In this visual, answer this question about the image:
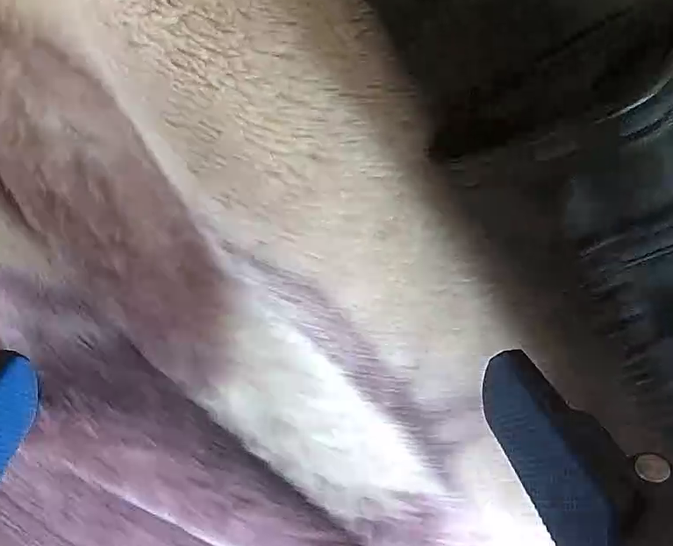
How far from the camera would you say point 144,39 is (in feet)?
0.37

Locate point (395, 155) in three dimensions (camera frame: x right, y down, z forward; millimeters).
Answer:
(16, -31, 143)

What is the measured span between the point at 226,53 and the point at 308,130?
2.8 centimetres

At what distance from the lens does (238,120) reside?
0.12 metres

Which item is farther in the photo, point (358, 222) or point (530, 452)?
point (358, 222)

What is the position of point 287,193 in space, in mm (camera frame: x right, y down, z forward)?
(-12, -20, 132)

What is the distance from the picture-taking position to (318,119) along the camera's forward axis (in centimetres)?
13.4

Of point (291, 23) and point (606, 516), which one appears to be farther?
point (291, 23)

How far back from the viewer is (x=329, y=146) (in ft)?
0.45

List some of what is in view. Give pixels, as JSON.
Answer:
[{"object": "black garment", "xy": [632, 89]}]

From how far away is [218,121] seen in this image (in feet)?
0.40

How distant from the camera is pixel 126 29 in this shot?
0.11m

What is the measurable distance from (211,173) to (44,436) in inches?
3.03

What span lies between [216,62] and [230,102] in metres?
0.01

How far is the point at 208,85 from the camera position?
0.398 ft

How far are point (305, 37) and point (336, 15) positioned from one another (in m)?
0.01

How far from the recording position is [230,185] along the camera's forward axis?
12.6 cm
